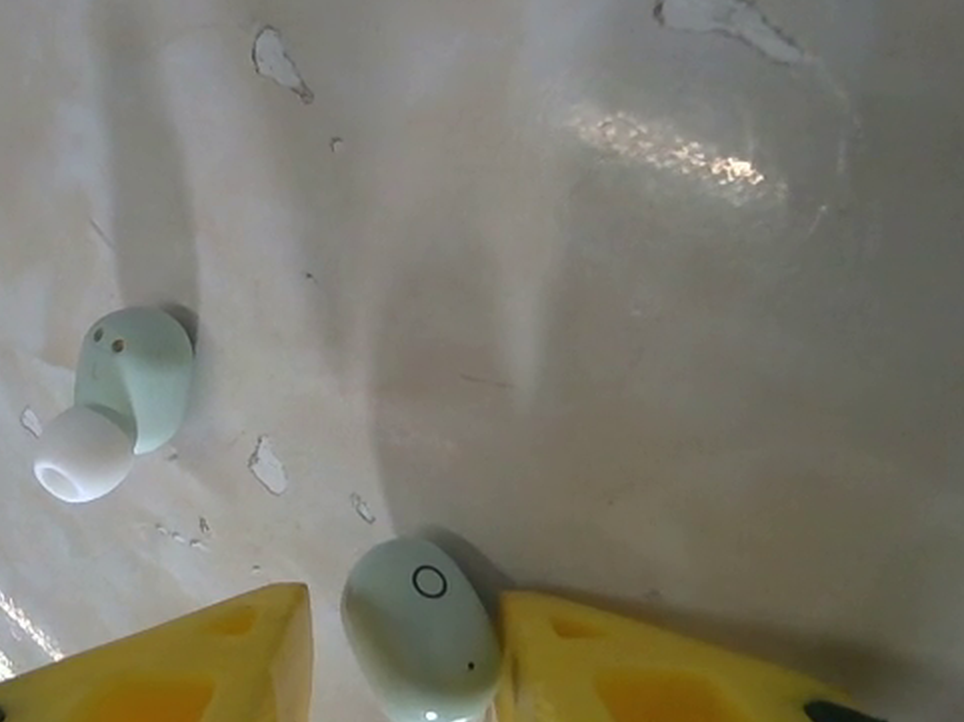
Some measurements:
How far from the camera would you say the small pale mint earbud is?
8.6 cm.
